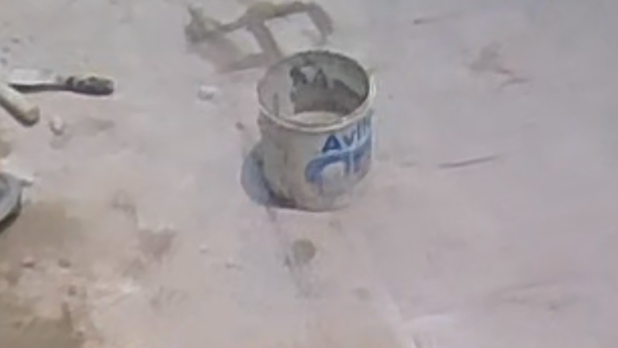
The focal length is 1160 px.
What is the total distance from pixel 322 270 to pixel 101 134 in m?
0.477

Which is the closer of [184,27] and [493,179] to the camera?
[493,179]

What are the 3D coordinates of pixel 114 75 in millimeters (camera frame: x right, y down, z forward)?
(-338, -170, 2011)

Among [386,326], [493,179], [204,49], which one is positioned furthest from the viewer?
[204,49]

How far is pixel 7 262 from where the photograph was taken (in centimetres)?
176.5

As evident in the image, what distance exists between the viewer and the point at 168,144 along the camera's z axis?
75.51 inches

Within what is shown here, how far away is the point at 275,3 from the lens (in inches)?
84.58

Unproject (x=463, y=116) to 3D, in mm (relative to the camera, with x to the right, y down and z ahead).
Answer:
(253, -94, 1904)

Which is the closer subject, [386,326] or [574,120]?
[386,326]

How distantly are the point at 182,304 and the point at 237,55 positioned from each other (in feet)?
1.714

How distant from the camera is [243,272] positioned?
68.29 inches

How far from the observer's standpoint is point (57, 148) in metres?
1.916

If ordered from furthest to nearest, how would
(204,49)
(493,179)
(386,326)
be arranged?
(204,49) → (493,179) → (386,326)

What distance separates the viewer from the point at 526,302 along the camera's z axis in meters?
1.688

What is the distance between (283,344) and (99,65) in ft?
2.208

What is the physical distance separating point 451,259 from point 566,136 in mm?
317

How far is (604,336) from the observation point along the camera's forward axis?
5.393ft

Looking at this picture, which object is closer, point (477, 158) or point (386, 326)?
point (386, 326)

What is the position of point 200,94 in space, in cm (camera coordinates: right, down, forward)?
(-18.4, -13.6, 197.4)

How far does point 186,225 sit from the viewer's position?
1820 millimetres

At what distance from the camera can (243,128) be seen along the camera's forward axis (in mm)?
1907

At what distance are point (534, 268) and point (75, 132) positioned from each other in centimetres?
77.7
